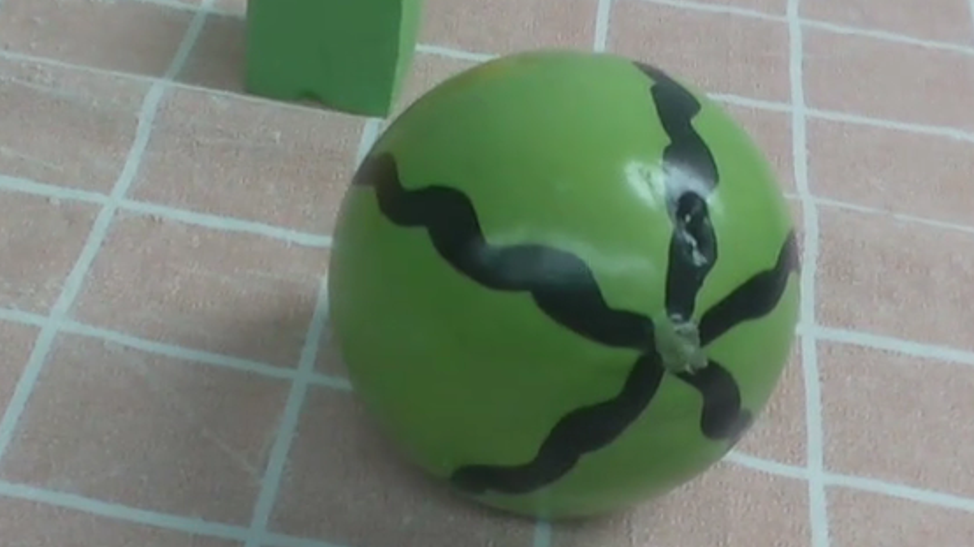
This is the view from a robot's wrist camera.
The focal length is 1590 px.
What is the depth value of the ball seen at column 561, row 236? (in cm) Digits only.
22.8
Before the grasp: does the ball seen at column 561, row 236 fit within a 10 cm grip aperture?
Yes
